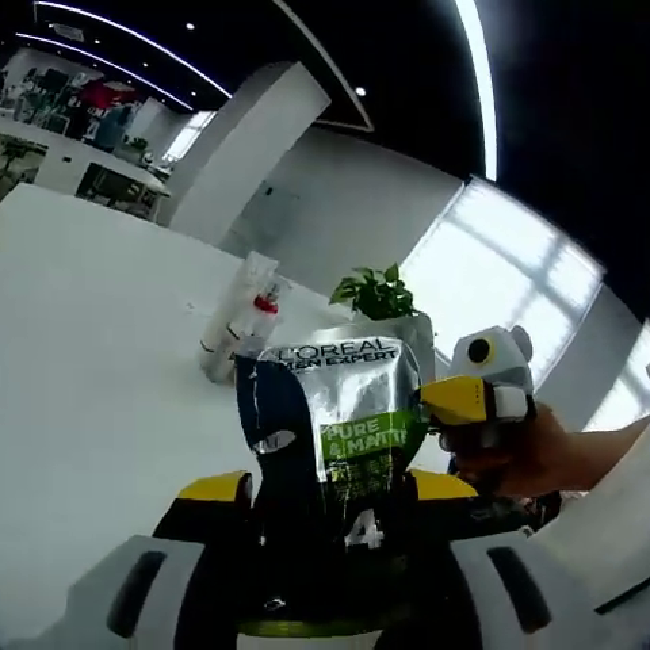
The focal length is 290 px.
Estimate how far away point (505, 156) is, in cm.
188.1
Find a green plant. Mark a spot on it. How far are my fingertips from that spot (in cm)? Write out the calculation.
Where the fingertips would meet: at (317, 454), depth ≈ 12.4 cm
Green plant: at (378, 294), depth ≈ 113.3 cm
Forward = object depth − fingertip depth = 113.3 − 12.4 = 100.9 cm
Right of the fingertips ≈ 22.6 cm
Down from the fingertips ≈ -24.9 cm
Distance = √(forward² + right² + down²) = √(100.9² + 22.6² + (-24.9)²) = 106.4 cm
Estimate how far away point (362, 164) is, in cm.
281.1
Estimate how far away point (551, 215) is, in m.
1.93
